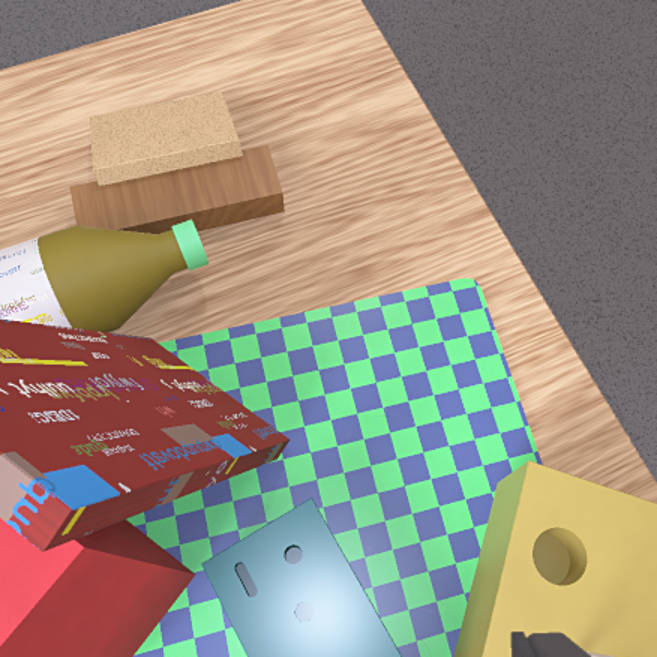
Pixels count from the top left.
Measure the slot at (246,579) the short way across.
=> Around 0.5 cm
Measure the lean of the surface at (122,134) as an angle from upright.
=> Around 67 degrees
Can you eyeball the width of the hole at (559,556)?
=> Around 2.8 cm
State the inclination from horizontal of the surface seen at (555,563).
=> Around 0 degrees
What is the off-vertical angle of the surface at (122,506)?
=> Around 0 degrees
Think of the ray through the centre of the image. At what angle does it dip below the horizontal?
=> Around 68 degrees
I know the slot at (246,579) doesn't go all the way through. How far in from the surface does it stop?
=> Around 0.8 cm
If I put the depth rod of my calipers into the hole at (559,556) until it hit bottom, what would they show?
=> Around 2.7 cm
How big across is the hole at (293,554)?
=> Around 1.0 cm
